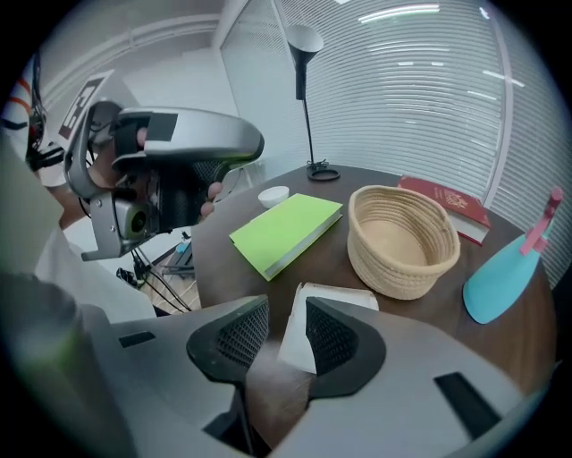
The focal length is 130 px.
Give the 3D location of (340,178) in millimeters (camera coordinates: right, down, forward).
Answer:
(228, -224, 537)

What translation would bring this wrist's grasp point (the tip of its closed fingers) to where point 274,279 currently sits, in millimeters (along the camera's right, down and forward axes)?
(-14, 32, 120)

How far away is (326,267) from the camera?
224 mm

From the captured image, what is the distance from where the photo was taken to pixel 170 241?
61.37 inches

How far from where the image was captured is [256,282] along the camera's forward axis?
8.99 inches

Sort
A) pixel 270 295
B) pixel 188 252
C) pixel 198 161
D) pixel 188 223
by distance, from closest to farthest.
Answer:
1. pixel 198 161
2. pixel 188 223
3. pixel 270 295
4. pixel 188 252

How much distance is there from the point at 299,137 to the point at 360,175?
0.633m

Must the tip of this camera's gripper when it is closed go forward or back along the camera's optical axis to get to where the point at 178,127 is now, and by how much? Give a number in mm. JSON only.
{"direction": "back", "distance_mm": 53}

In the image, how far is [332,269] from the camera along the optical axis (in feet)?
0.714

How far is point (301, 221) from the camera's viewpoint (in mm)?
294

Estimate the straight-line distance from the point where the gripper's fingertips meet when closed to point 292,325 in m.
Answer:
0.095

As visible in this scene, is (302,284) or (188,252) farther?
(188,252)

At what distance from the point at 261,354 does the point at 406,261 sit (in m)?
0.267

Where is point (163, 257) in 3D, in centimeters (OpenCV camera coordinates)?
(-182.9, 39.2, 156.3)

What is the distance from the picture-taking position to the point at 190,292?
43.16 inches

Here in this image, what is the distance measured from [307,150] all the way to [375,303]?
1.036 meters

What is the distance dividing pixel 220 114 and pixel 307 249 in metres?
0.245

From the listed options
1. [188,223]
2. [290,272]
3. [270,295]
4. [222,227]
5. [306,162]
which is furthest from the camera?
[306,162]

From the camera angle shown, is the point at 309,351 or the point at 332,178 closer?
the point at 309,351

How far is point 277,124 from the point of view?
990 millimetres

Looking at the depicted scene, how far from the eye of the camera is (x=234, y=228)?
383 mm

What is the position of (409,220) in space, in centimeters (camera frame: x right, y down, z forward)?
(24.2, -2.0, 21.2)

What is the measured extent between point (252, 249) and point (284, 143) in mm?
1134

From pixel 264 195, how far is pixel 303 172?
15.42 inches

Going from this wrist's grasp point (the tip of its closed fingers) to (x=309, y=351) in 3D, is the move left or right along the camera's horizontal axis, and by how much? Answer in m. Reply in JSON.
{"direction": "right", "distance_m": 0.035}

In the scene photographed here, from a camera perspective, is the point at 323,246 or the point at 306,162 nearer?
the point at 323,246

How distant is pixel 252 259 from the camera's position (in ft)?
0.766
